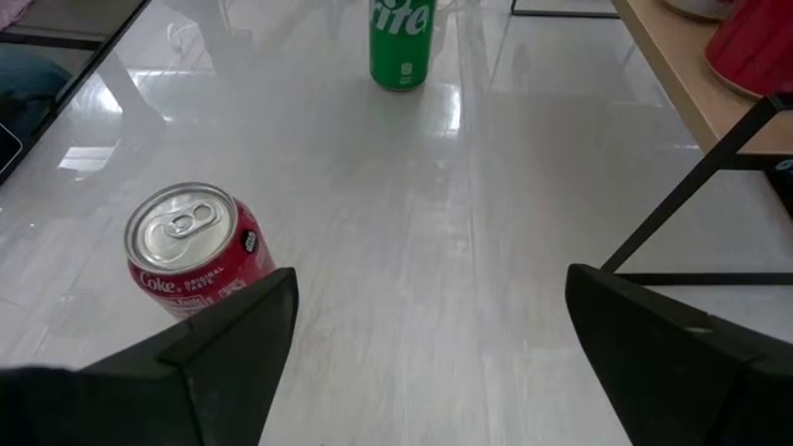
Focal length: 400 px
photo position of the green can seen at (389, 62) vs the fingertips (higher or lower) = higher
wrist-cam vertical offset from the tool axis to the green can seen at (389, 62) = up: 0.07 m
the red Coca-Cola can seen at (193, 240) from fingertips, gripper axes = left: 0.11 m, down: 0.02 m and forward: 0.08 m
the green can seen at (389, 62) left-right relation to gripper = left
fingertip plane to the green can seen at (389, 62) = 0.36 m
